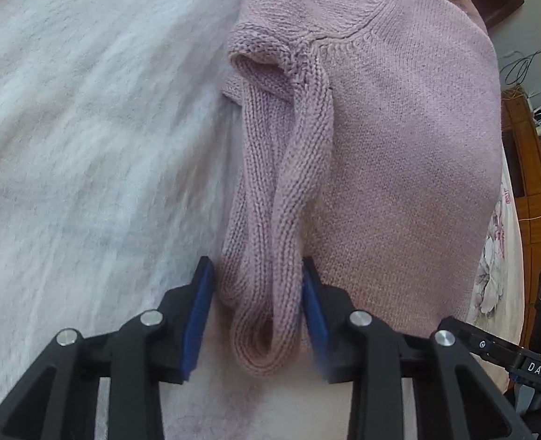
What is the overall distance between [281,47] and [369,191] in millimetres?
77

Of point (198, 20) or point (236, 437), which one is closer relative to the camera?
point (236, 437)

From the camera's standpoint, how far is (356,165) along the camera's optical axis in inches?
4.95

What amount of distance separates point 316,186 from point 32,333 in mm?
121

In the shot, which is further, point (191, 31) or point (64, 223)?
point (191, 31)

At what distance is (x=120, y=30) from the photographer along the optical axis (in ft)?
0.331

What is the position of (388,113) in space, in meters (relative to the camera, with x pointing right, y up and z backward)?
(0.061, 0.052, -0.128)

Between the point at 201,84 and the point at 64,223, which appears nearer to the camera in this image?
the point at 64,223

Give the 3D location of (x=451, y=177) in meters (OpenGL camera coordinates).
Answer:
(0.100, 0.021, -0.133)

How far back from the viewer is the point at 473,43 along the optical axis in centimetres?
15.1

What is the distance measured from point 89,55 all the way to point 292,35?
0.311ft

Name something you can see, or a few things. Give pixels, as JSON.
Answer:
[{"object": "ribbed neckline band", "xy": [282, 187]}]

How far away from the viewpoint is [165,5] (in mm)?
116

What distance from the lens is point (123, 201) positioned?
0.097 m

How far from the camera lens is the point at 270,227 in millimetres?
110

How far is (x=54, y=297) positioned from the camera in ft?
0.252

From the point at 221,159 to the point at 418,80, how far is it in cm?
12.4

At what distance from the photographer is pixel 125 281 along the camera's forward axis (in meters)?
0.094
